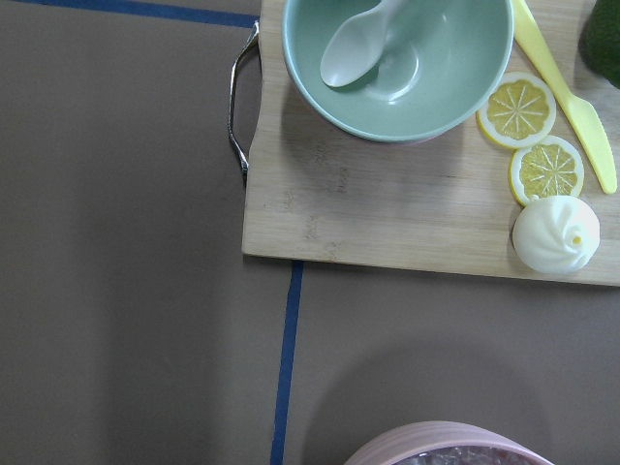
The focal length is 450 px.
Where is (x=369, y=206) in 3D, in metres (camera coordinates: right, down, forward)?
(0.044, -0.018, 0.339)

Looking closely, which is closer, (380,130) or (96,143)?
(380,130)

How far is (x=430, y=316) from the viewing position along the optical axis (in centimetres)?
35.1

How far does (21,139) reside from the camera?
0.337 metres

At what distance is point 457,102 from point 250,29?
0.168 meters

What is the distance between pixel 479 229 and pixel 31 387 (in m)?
0.363

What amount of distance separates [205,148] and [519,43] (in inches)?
9.90

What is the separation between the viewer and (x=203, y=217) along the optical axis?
0.343 metres

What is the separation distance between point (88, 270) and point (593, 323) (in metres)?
0.397

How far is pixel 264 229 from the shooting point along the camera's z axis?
336mm

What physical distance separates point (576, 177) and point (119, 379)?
38.3 cm

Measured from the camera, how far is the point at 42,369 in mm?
341

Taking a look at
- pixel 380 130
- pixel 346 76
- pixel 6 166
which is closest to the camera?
pixel 380 130

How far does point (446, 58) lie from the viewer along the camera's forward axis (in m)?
0.302

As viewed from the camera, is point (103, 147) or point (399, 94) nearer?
point (399, 94)

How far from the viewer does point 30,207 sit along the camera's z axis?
33.9cm

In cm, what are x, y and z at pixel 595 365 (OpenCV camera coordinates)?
(22.7, 10.8, 35.7)

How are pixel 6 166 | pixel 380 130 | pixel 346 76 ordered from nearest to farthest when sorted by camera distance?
pixel 380 130
pixel 346 76
pixel 6 166

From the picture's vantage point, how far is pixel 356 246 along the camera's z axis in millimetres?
340

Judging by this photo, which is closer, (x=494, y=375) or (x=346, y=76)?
(x=346, y=76)

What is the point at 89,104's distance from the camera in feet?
1.111

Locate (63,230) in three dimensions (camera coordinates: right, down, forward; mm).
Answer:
(-188, -1, 340)

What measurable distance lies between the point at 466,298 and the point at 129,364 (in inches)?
10.48
